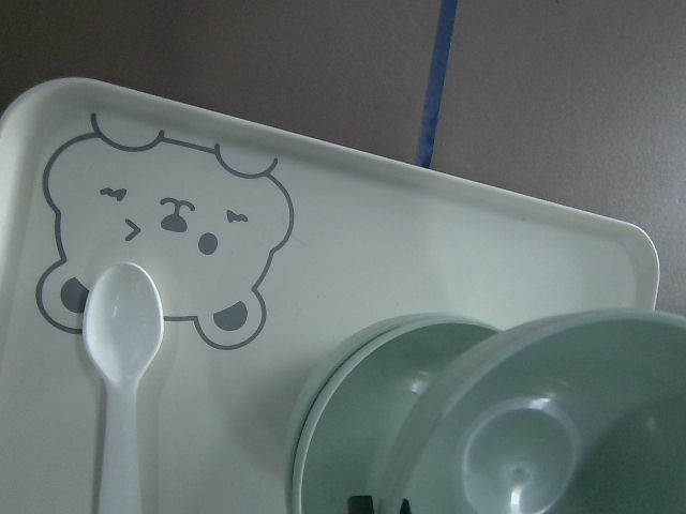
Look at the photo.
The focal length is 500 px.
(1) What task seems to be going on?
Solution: A pale green bowl seems to be getting stacked onto or lifted off other bowls on a tray.
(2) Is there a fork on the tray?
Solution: No, there is no fork in view on the tray.
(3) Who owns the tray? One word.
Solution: Unknown
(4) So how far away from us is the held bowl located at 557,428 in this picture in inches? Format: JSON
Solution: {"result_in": 7.8}
